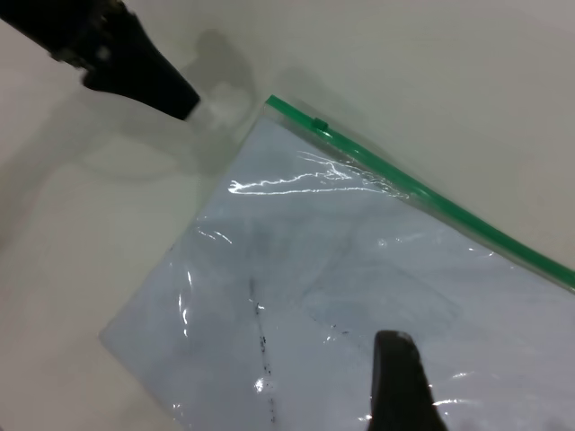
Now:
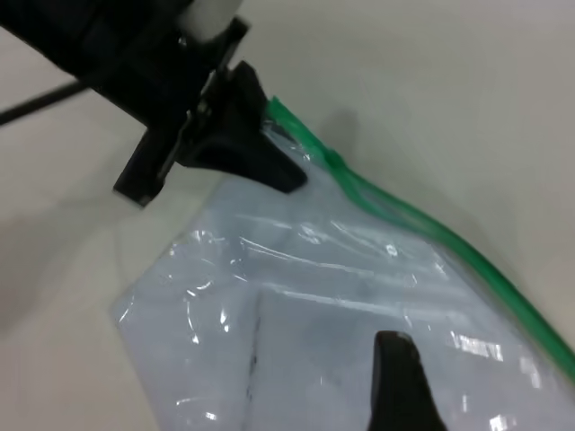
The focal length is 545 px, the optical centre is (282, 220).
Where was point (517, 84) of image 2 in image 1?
[498, 19]
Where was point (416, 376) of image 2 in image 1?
on the gripper
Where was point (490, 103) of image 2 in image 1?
[474, 37]
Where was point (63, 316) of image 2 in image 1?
[86, 260]
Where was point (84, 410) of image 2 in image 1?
[117, 339]
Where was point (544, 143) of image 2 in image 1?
[524, 68]
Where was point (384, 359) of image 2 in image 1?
on the gripper
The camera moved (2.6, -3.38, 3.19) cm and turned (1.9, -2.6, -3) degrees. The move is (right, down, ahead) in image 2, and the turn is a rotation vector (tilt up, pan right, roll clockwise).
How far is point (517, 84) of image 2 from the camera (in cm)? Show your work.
In image 1: (498, 19)
Lens distortion: small
Without the rotation = (498, 19) rotated by (-1.9, 2.6, 3) degrees = (534, 48)
Disparity in y = 48 - 84 = -36 px
Pixels from centre = 48 - 220 = -172 px
Depth = (focal length × move down - pixels from centre × move ahead) / disparity = (545 × (-3.38) - (-172) × 3.19) / (-36) = (-1842.1 - (-548.68)) / (-36) = -1293.42 / (-36) = 35.9 cm
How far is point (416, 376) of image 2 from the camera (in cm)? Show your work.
In image 1: it moves with the camera, so can't triangulate
Depth by eye ≈ 10.2 cm
